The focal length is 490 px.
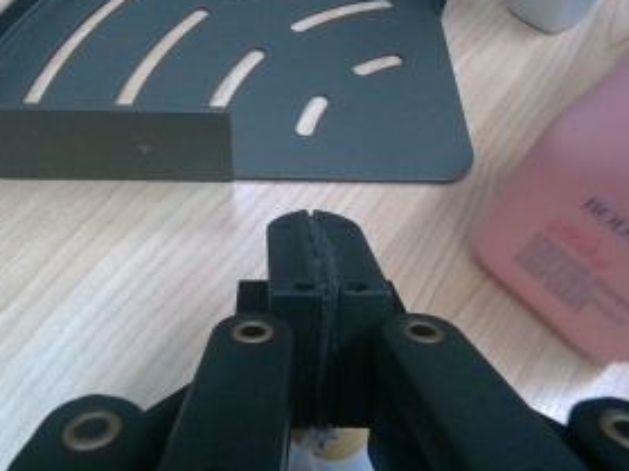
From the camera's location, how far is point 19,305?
16.2 centimetres

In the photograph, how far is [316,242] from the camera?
9.7 cm

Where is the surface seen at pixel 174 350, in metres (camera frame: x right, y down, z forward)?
(-0.048, 0.039, 0.162)

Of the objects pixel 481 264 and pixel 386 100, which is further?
pixel 386 100

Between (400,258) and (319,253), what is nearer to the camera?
(319,253)

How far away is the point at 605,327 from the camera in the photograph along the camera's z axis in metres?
0.160

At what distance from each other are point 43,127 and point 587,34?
259 millimetres

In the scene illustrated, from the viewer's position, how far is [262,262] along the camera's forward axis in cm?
18.1

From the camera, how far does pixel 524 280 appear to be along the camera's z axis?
6.85 inches

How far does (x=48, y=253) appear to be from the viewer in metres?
0.173

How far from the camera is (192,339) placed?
0.538ft

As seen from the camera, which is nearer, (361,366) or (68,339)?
(361,366)

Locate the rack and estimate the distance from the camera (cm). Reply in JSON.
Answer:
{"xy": [204, 93], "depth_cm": 21.6}

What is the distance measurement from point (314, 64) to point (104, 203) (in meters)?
0.116

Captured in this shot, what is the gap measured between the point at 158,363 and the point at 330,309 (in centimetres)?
10.1

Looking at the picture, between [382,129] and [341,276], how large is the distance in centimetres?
14.5

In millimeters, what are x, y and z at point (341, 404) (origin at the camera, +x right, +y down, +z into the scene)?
(4, 28, 83)

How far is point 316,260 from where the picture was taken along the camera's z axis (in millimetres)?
89
